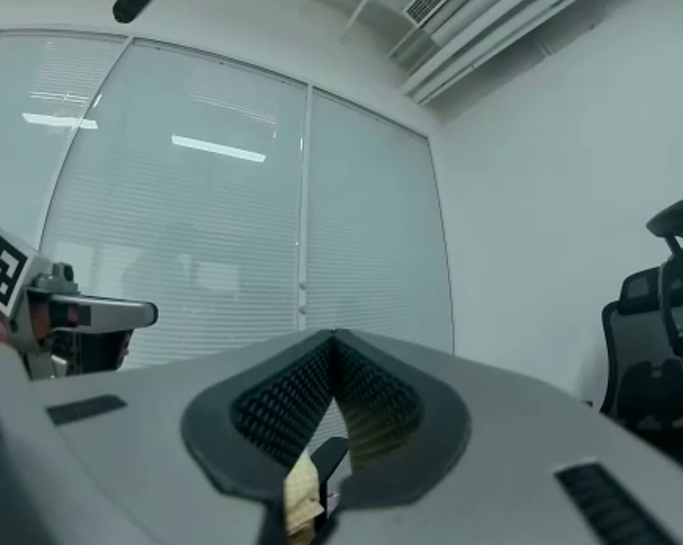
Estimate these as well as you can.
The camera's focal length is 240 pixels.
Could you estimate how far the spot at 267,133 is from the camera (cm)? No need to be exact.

103 cm

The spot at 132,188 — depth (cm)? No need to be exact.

72 cm

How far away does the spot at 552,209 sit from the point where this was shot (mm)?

1152 mm

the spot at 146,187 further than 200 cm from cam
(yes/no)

No

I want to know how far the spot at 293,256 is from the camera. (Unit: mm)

1058 mm

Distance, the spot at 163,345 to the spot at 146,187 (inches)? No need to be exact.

24 in

